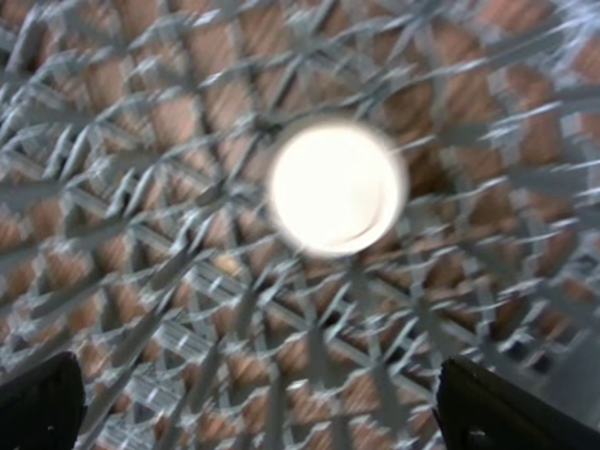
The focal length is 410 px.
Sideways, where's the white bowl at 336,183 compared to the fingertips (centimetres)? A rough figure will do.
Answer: 3 centimetres right.
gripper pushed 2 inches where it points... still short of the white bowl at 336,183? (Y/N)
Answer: Y.
